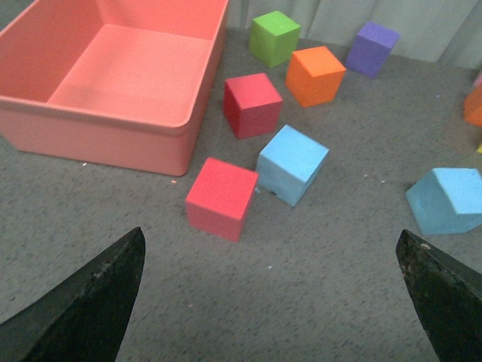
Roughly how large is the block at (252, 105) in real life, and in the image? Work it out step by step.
Actual size ≈ 8.1 cm
Edges: (247, 76), (257, 134)
Size in pixels = √((257 - 247)² + (134 - 76)²) = 59 px
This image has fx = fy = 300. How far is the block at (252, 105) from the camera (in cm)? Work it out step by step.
Distance = focal length · actual size / size in pixels = 300 · 8.1 / 59 = 41.2 cm
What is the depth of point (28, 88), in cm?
39.1
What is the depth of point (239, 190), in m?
0.308
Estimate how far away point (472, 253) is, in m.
0.360
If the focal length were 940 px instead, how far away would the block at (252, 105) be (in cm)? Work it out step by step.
Distance = focal length · actual size / size in pixels = 940 · 8.1 / 59 = 129.1 cm
